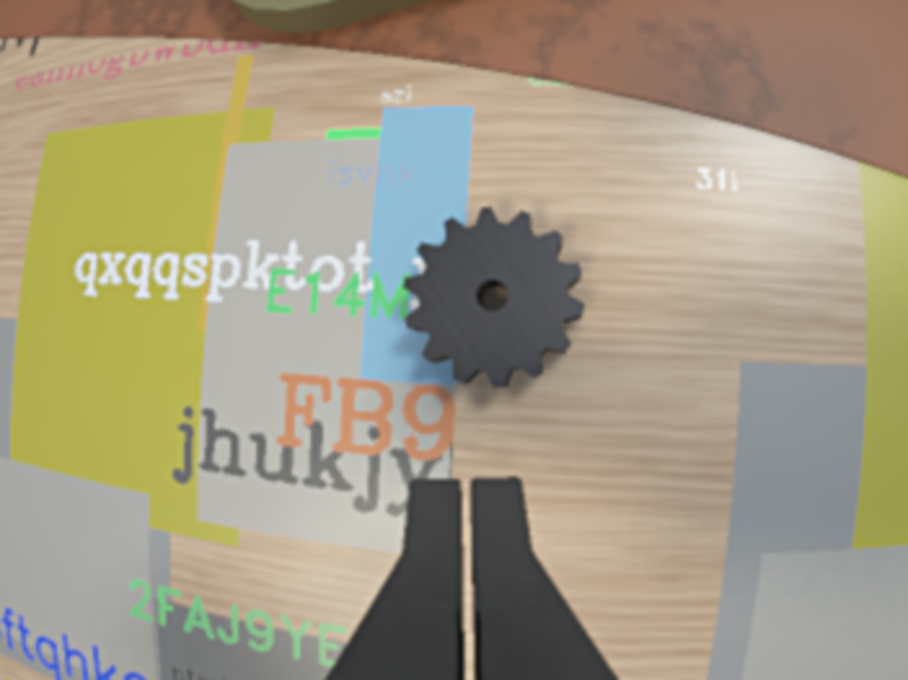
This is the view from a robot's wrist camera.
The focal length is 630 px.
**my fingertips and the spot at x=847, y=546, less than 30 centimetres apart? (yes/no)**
yes

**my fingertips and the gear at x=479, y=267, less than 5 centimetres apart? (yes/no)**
no

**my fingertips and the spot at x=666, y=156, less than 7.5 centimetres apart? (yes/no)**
no

